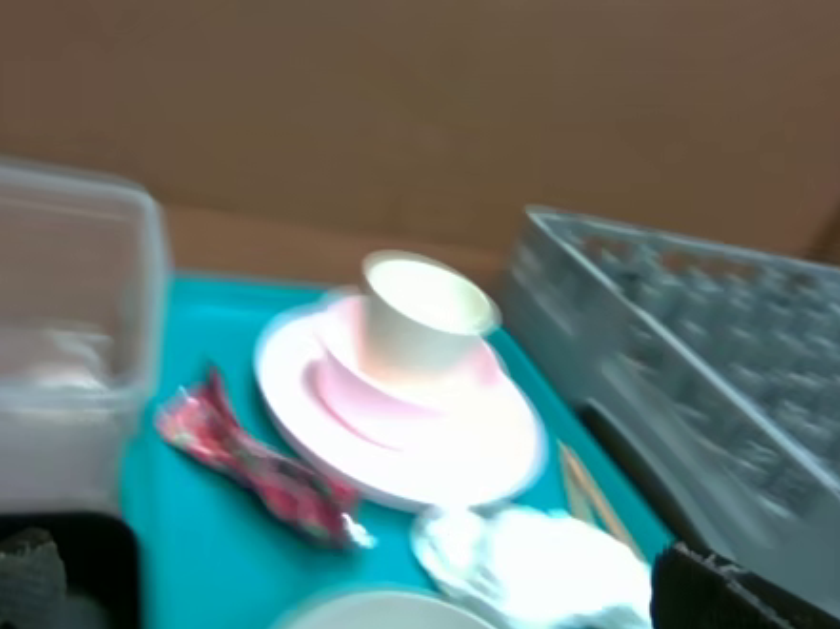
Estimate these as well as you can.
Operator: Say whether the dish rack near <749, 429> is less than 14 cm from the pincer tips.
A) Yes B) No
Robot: B
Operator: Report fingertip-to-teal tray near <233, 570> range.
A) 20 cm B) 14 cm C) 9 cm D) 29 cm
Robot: A
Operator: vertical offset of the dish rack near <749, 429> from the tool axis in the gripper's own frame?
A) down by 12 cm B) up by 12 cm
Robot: A
